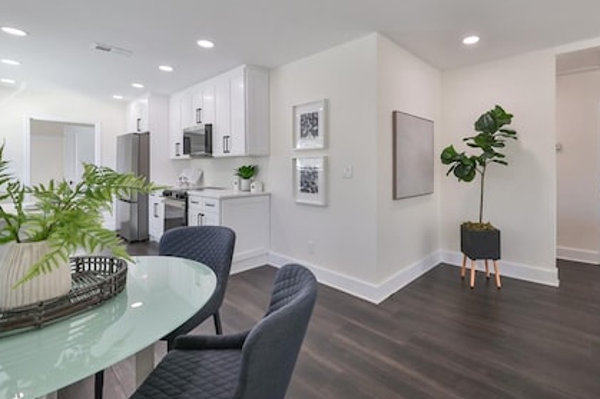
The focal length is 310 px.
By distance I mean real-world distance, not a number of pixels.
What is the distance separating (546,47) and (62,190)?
12.8ft

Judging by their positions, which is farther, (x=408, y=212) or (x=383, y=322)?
(x=408, y=212)

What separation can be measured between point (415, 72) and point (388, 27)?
82cm

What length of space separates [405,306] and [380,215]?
0.82m

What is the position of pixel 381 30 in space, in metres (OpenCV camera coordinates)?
(0.76, -1.55, 2.52)

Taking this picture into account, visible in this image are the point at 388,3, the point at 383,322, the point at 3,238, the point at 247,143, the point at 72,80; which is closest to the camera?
the point at 3,238

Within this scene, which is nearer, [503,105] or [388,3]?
[388,3]

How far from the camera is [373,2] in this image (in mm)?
2067

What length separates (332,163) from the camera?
316cm

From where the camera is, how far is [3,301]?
3.89ft

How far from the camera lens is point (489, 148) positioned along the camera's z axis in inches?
108

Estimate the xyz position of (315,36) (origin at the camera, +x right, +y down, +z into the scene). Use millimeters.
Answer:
(182, -1568, 2761)

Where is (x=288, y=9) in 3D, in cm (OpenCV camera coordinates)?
(-6, -151, 229)

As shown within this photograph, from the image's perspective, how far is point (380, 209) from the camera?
9.19ft

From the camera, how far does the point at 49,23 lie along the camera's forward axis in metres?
2.89

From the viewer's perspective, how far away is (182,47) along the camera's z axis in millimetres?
3303

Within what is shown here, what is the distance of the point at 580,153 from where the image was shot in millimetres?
3186

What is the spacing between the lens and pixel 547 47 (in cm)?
256

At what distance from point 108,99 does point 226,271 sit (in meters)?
5.59

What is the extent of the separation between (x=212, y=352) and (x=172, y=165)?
4.93 metres

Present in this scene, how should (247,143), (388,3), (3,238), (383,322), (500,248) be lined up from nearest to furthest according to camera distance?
1. (3,238)
2. (388,3)
3. (383,322)
4. (500,248)
5. (247,143)

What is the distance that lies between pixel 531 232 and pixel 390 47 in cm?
245

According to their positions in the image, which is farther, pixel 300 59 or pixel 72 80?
pixel 72 80
